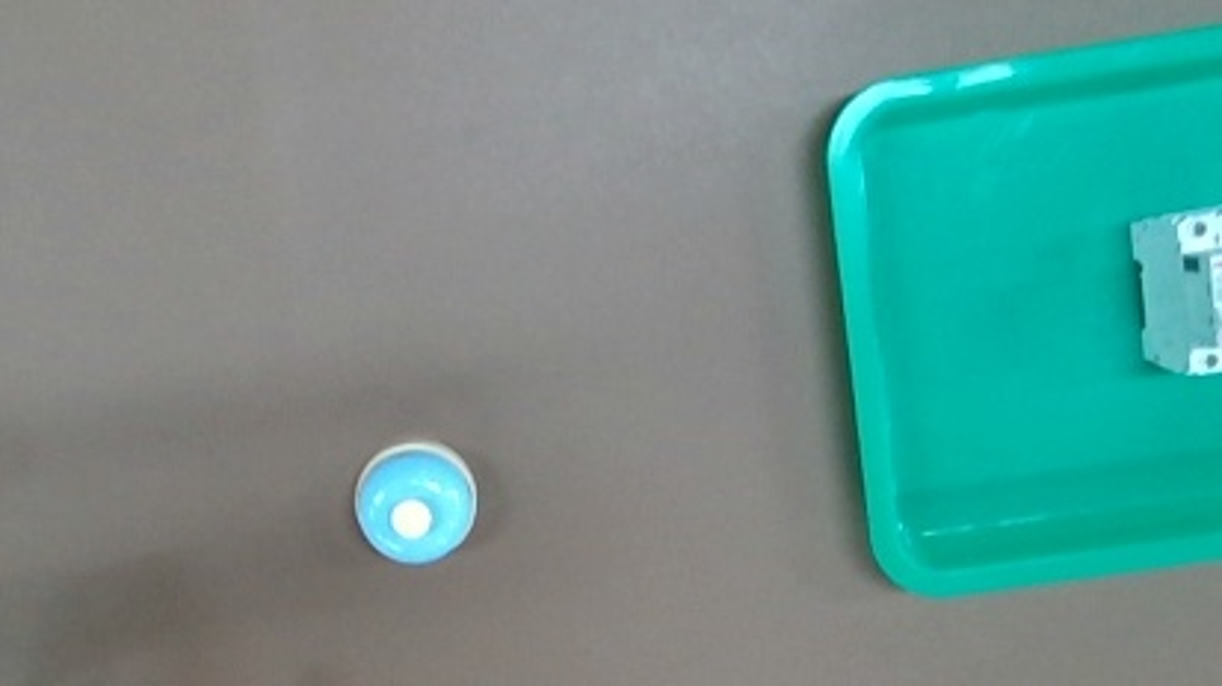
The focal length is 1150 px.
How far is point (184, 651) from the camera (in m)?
0.633
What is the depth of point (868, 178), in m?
0.582
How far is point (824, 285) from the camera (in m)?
0.592
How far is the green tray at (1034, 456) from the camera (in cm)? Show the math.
Actual size ≈ 26.6 cm
Edges: (1109, 45), (1180, 564)
Size in the image = sqrt((1180 - 1109)^2 + (564 - 45)^2) = 524 px
Depth = focal length * actual size / size in the image = 1150 * 26.6 / 524 = 58.4 cm
